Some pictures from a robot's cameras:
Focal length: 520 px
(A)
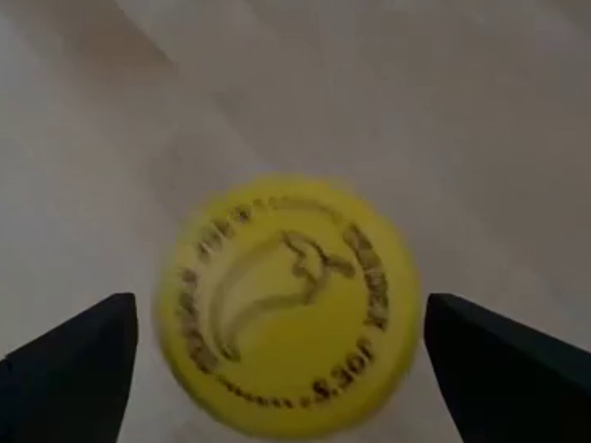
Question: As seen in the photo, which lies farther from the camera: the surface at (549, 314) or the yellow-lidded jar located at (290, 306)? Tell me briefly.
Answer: Farther: the surface at (549, 314)

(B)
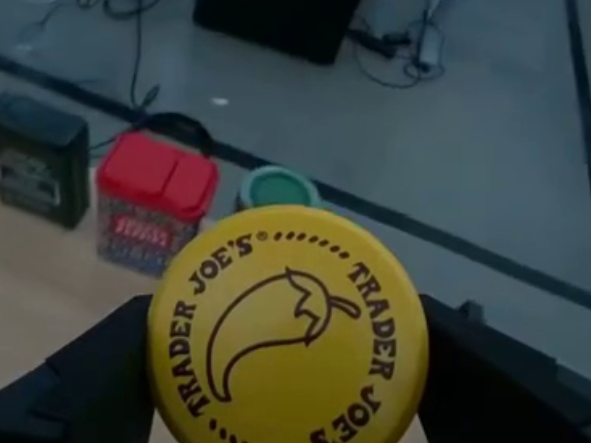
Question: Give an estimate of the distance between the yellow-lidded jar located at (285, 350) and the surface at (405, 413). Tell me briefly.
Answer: That's roughly 20 millimeters.

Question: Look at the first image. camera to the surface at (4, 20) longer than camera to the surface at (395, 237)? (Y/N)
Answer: Y

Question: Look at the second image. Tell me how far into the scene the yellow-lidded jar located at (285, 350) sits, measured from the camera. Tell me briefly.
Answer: About 82 millimeters.

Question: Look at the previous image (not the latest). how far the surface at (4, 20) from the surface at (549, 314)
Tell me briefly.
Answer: roughly 277 millimeters

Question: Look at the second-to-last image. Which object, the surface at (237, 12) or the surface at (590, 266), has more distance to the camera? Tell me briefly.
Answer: The surface at (237, 12) is the more distant one.

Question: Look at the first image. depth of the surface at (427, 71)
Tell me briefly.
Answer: 224 millimeters or so.

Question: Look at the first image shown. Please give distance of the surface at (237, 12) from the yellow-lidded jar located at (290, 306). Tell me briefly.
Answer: Looks like 188 millimeters.

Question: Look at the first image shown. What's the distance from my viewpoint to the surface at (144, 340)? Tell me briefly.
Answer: Its depth is about 204 millimeters.

